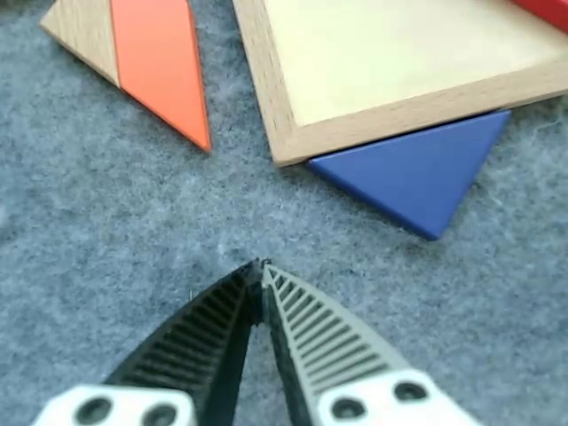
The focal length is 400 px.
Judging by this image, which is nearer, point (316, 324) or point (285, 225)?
point (316, 324)

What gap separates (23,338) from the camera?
133 millimetres

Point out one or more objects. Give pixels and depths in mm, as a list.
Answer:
- dark blue triangle [410,173]: 124 mm

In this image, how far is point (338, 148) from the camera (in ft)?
0.410

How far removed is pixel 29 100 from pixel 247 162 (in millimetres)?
78

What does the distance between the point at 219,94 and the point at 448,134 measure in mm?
75

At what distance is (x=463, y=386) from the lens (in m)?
0.129

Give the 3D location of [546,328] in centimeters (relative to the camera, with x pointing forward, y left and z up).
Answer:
(12.9, -8.4, -3.7)

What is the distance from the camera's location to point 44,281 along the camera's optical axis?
134 millimetres

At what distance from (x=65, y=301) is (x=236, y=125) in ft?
0.267

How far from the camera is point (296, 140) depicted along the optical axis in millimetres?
126

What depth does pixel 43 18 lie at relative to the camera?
12.9 cm

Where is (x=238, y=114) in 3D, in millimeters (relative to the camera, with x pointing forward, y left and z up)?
(135, 15, 34)

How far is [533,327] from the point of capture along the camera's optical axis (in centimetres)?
12.9

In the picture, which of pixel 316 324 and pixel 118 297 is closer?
pixel 316 324

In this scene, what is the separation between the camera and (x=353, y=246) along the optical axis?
0.132 m

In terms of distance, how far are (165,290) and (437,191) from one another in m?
0.093
